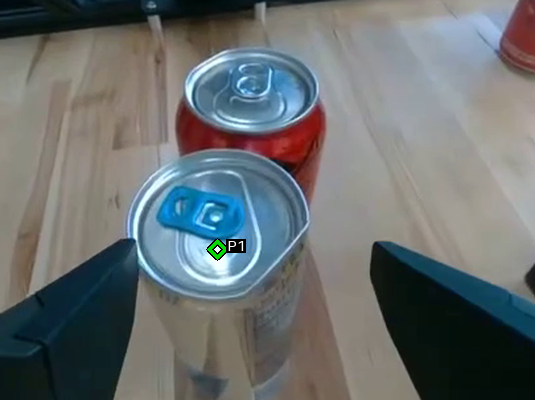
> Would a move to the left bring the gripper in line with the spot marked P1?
Yep
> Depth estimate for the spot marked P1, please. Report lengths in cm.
12.3 cm
